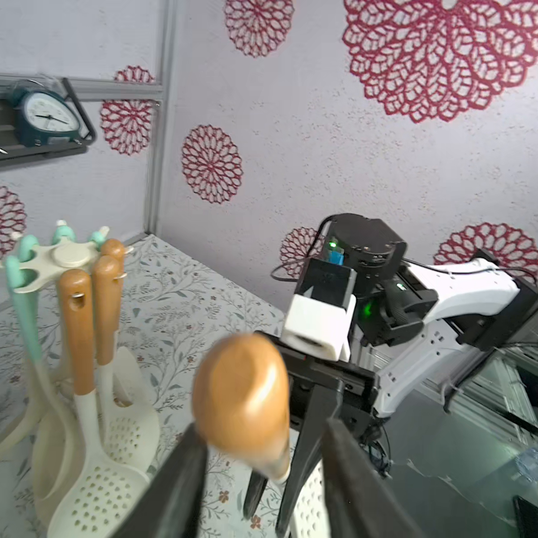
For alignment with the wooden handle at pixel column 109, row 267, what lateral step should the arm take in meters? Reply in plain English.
For the wooden handle at pixel column 109, row 267: 0.133 m left.

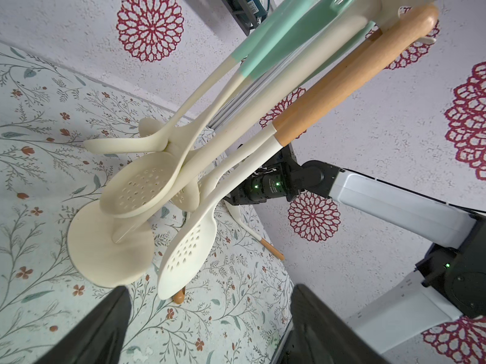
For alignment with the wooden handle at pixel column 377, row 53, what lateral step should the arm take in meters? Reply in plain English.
For the wooden handle at pixel column 377, row 53: 0.117 m right.

